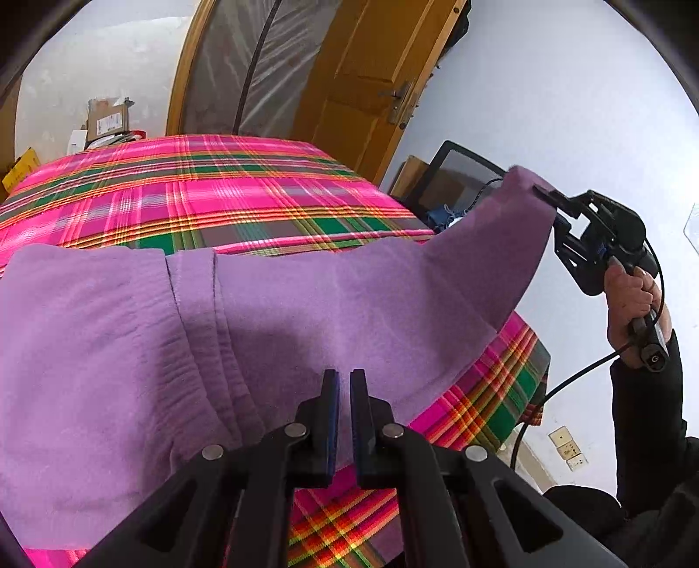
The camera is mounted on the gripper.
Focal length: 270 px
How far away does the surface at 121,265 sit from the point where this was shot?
That's 12.7 cm.
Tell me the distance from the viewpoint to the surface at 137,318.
Roughly 11.5 cm.
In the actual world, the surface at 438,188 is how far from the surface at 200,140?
They're about 77.5 cm apart.
